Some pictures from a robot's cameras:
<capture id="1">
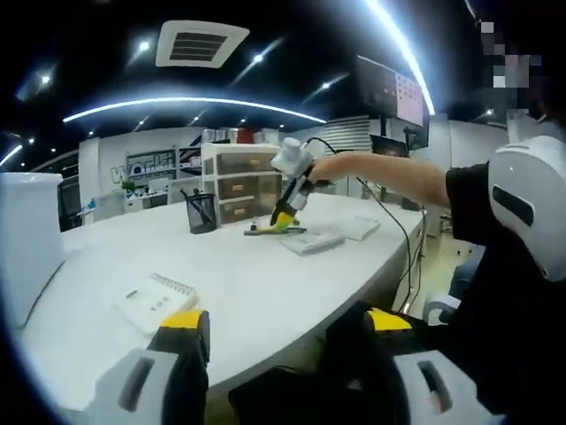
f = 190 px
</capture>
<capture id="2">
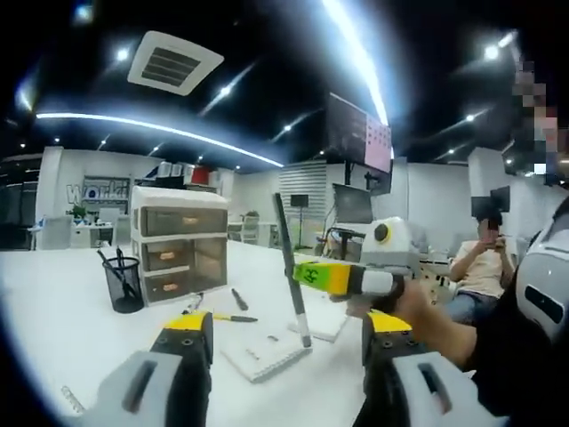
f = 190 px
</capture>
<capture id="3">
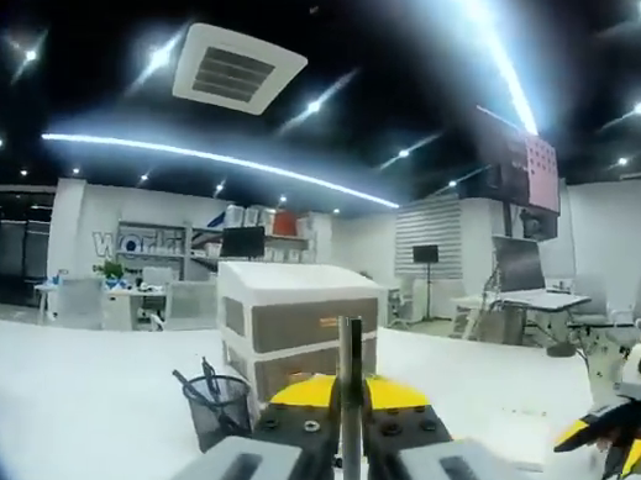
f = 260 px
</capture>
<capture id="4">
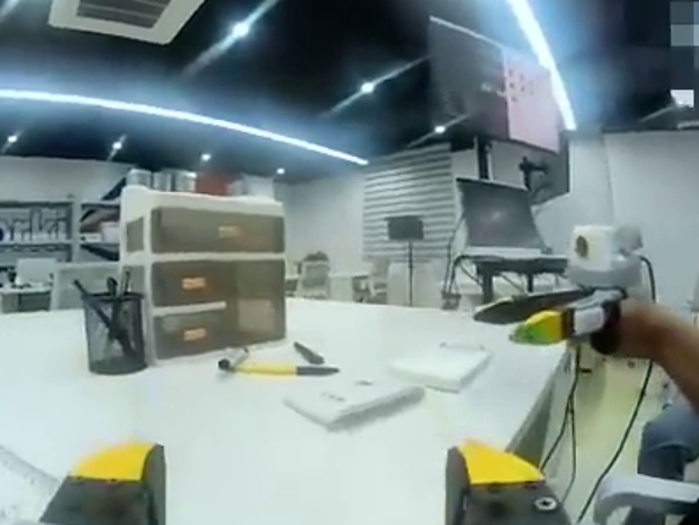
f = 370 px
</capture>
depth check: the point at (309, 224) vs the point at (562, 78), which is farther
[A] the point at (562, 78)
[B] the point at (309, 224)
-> [B]
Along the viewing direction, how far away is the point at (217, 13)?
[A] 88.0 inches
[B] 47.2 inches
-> [A]
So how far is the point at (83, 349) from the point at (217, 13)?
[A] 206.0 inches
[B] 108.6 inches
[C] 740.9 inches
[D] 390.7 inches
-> [B]
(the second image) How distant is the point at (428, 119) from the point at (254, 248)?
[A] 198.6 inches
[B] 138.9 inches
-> [B]
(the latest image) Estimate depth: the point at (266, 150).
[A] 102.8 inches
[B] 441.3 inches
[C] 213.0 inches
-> [C]
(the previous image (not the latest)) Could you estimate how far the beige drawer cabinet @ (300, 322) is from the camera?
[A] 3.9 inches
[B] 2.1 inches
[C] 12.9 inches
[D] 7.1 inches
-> [C]
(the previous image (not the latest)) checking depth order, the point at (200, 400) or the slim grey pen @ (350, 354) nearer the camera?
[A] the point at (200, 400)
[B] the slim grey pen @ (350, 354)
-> [B]
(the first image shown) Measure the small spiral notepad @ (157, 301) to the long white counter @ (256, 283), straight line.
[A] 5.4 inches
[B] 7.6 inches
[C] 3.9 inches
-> [A]
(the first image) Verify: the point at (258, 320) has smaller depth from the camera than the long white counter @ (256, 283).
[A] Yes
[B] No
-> [A]
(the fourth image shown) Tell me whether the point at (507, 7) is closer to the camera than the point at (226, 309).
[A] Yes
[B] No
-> [B]
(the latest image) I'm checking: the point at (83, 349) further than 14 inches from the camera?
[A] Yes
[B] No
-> [A]
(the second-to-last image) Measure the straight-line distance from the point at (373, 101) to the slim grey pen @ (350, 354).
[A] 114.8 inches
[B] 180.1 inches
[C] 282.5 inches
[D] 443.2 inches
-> [A]
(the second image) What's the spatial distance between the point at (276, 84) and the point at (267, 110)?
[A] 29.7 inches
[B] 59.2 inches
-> [A]
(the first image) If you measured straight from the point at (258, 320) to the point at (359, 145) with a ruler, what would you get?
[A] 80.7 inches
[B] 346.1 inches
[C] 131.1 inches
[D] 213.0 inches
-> [D]
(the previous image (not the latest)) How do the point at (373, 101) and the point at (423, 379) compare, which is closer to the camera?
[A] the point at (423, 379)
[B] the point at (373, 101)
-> [A]
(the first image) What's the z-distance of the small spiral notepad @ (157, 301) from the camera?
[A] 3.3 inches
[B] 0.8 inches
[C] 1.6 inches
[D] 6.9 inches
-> [D]
